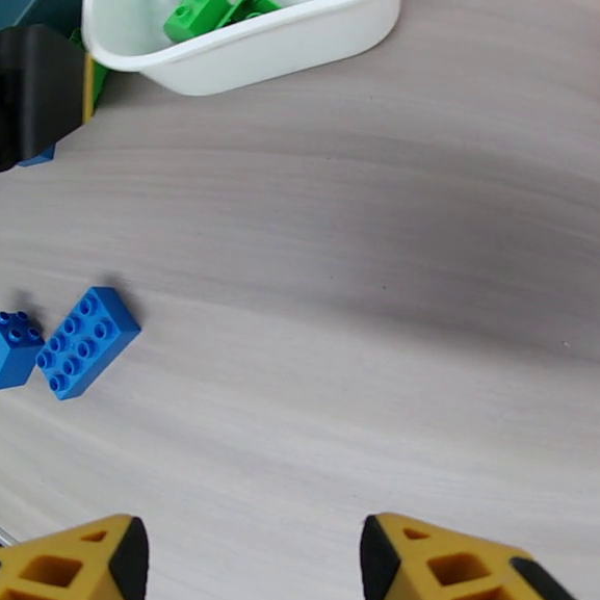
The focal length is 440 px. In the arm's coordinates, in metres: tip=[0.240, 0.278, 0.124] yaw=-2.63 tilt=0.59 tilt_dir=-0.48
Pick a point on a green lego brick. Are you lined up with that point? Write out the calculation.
Green lego brick: at (192, 18)
Where the gripper would land: (352, 426)
Offset right in the image ≈ -0.066 m
Offset up in the image ≈ 0.206 m
Image right, in the arm's axes = (cos(yaw), sin(yaw)) = (cos(-2.63), sin(-2.63)) = (-0.872, -0.490)
Image up, in the arm's axes = (-sin(yaw), cos(yaw)) = (0.490, -0.872)
Move = offset right × image right + offset up × image up = -0.066 × (-0.872, -0.490) + 0.206 × (0.490, -0.872) = (0.158, -0.147) m
Target = tip + move = (0.240, 0.278) + (0.158, -0.147) = (0.398, 0.131) m
Distance to move = √(0.158² + (-0.147)²) = 0.216 m
Lined up (within 0.02 m)? 0.216 ≥ 0.02, so no
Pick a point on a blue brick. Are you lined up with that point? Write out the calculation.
Blue brick: at (98, 328)
Where the gripper would land: (352, 426)
Offset right in the image ≈ -0.125 m
Offset up in the image ≈ 0.046 m
Image right, in the arm's axes = (cos(yaw), sin(yaw)) = (cos(-2.63), sin(-2.63)) = (-0.872, -0.490)
Image up, in the arm's axes = (-sin(yaw), cos(yaw)) = (0.490, -0.872)
Move = offset right × image right + offset up × image up = -0.125 × (-0.872, -0.490) + 0.046 × (0.490, -0.872) = (0.132, 0.021) m
Target = tip + move = (0.240, 0.278) + (0.132, 0.021) = (0.372, 0.299) m
Distance to move = √(0.132² + 0.021²) = 0.134 m
Lined up (within 0.02 m)? 0.134 ≥ 0.02, so no
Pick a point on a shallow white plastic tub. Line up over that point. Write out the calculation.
Shallow white plastic tub: at (309, 33)
Where the gripper would land: (352, 426)
Offset right in the image ≈ -0.003 m
Offset up in the image ≈ 0.166 m
Image right, in the arm's axes = (cos(yaw), sin(yaw)) = (cos(-2.63), sin(-2.63)) = (-0.872, -0.490)
Image up, in the arm's axes = (-sin(yaw), cos(yaw)) = (0.490, -0.872)
Move = offset right × image right + offset up × image up = -0.003 × (-0.872, -0.490) + 0.166 × (0.490, -0.872) = (0.084, -0.143) m
Target = tip + move = (0.240, 0.278) + (0.084, -0.143) = (0.324, 0.135) m
Distance to move = √(0.084² + (-0.143)²) = 0.166 m
Lined up already (within 0.02 m)? 0.166 ≥ 0.02, so no
